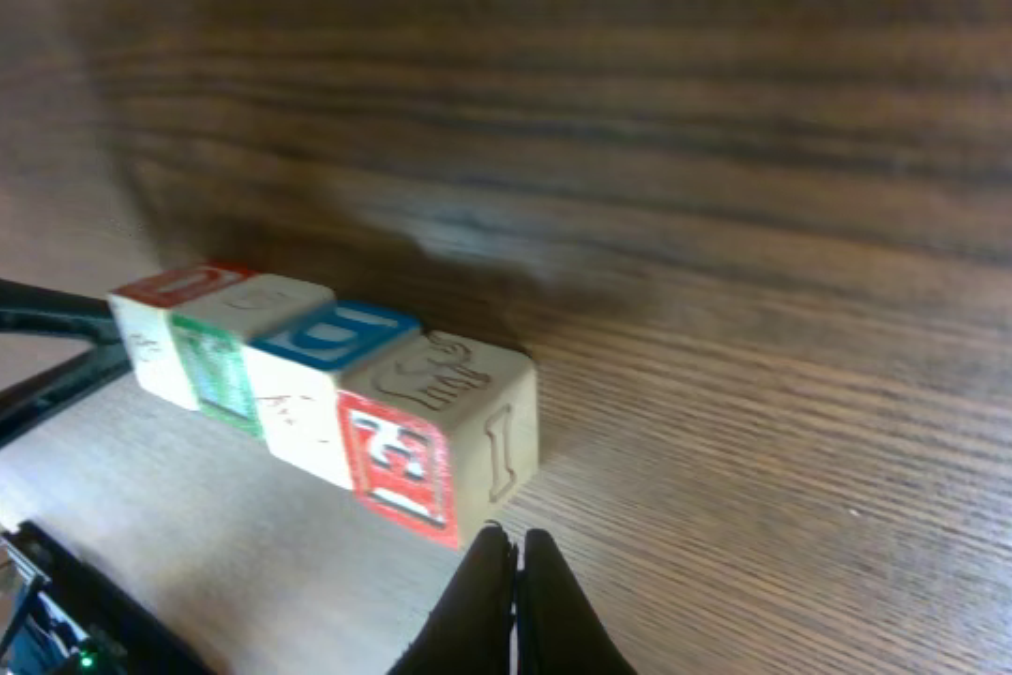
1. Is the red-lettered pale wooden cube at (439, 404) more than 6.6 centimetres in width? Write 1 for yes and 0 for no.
0
